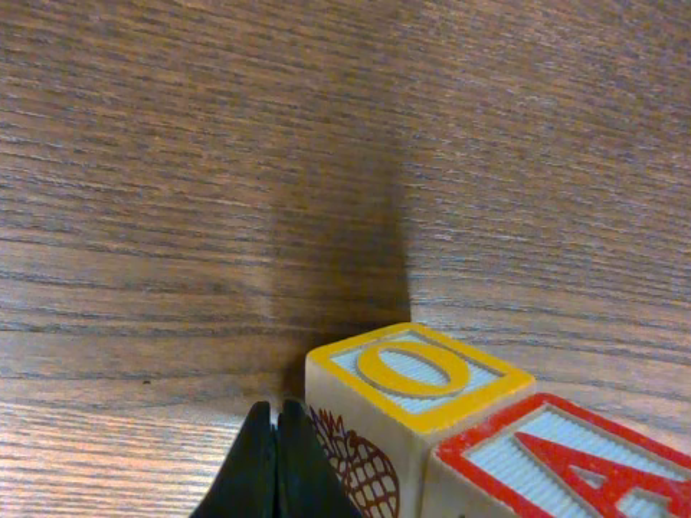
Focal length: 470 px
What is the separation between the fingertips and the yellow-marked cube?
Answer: 29 mm.
